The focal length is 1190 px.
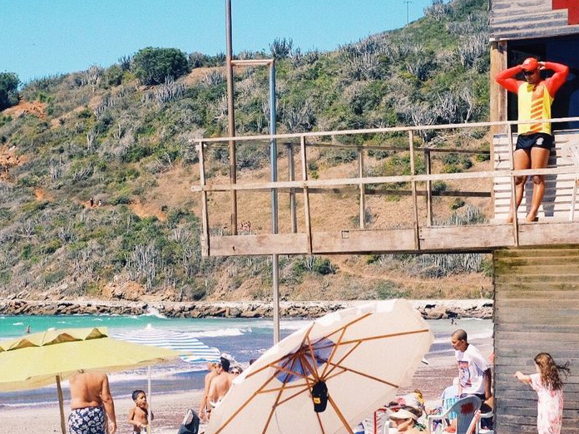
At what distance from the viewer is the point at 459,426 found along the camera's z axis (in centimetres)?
1346

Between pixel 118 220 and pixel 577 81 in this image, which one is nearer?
pixel 577 81

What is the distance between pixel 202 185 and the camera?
12.9 m

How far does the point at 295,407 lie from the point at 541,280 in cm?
339

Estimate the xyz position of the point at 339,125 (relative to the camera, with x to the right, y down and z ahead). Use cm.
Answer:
(293, -531, 6923)

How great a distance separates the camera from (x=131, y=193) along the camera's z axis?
72411mm

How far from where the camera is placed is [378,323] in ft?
34.8

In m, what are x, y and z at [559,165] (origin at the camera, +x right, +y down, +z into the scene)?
(2.90, -0.56, 12.66)

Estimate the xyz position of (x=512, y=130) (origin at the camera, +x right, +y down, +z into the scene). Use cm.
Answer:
(258, -100, 1367)

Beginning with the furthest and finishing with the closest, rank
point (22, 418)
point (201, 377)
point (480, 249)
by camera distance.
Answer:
point (201, 377) → point (22, 418) → point (480, 249)

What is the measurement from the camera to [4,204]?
252 feet

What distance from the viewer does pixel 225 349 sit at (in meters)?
44.8

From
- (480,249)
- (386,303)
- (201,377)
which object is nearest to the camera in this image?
(386,303)

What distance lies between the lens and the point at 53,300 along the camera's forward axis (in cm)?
6721

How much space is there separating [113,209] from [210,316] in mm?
12225

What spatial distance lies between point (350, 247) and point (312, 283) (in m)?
49.7

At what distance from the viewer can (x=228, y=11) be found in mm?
14979

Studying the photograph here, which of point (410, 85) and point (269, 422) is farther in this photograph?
point (410, 85)

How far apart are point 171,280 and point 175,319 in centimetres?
423

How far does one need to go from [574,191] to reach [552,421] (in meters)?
2.36

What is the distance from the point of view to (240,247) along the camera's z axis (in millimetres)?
13110

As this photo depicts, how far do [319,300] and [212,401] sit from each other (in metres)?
46.4

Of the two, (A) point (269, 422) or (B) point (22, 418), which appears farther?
(B) point (22, 418)
